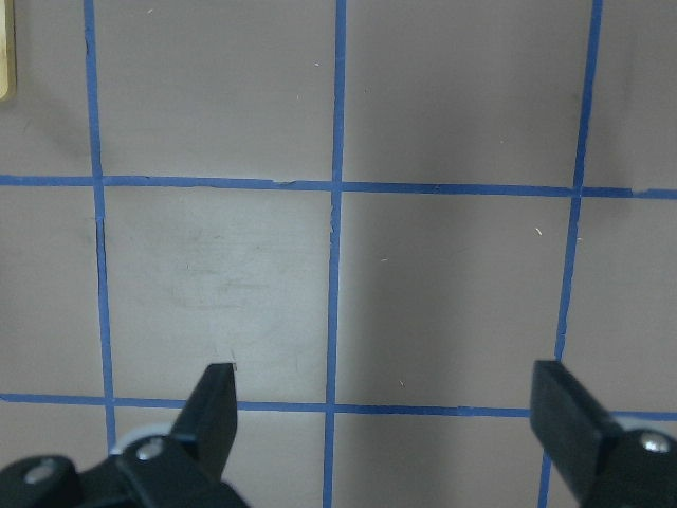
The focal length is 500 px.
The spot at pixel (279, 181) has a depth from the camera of 489 millimeters.
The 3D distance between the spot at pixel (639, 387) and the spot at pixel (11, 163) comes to 684 millimeters.
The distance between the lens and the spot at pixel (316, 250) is 501 millimeters.
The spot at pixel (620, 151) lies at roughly 482 millimeters from the camera.
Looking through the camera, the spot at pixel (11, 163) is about 488 millimeters away.
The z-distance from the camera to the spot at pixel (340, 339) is 516 millimeters.
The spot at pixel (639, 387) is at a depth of 524 millimeters.
